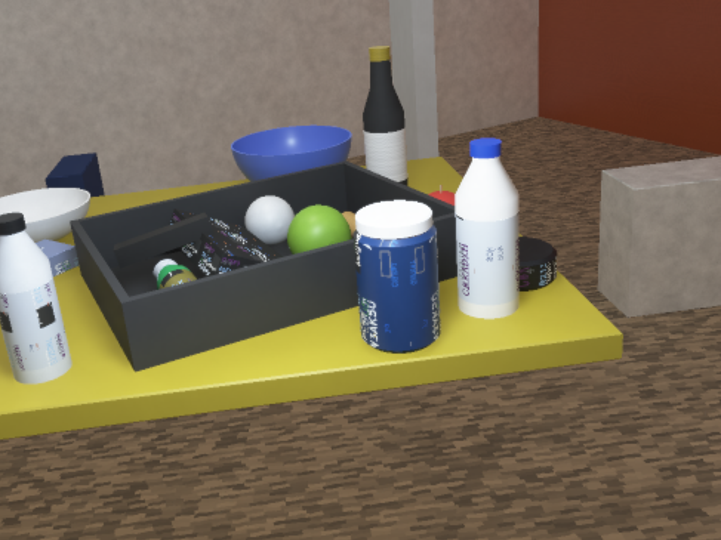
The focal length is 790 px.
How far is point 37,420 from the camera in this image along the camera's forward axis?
0.722m

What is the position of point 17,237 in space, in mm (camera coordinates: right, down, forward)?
(-322, -30, 719)

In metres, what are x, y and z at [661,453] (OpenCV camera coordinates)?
(0.686, 0.419, 1.890)

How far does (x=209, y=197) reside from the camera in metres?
1.055

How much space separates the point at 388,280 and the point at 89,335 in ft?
1.139

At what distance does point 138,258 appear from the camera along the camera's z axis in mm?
876

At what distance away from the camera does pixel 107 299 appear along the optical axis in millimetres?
827

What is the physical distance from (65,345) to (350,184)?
0.499 meters

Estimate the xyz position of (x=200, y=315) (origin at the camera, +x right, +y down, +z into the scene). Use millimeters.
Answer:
(-160, 46, 782)

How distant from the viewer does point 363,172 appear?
1091 mm

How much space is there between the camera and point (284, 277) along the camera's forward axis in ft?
2.675

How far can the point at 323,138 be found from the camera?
4.412ft

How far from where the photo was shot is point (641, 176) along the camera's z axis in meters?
2.443

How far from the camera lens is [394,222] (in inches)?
28.38

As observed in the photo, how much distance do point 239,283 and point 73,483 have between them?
1.351 meters
